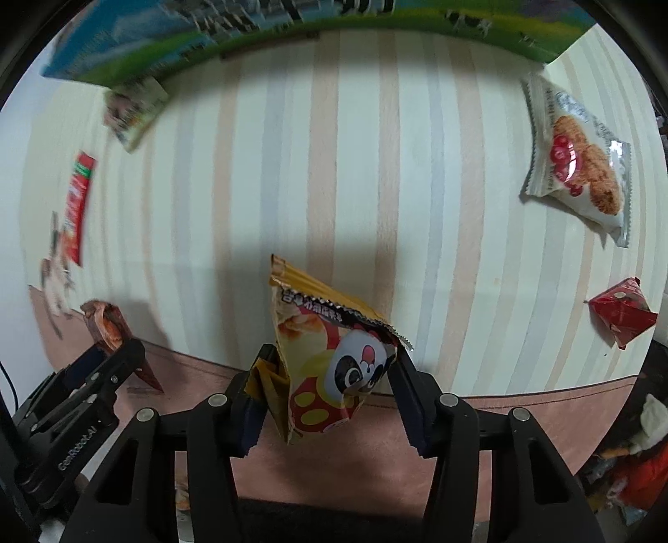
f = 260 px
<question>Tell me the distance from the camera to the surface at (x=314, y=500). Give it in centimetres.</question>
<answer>about 19.3 centimeters</answer>
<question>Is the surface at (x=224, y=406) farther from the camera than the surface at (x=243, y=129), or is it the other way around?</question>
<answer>the surface at (x=243, y=129)</answer>
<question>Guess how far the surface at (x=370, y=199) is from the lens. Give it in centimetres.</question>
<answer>about 12.4 centimeters</answer>
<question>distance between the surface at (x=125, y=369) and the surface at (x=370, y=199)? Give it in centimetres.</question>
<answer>about 17.9 centimeters</answer>
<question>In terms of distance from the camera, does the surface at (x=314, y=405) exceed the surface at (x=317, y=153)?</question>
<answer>no</answer>
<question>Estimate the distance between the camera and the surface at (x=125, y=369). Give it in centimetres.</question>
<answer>about 11.6 centimeters</answer>
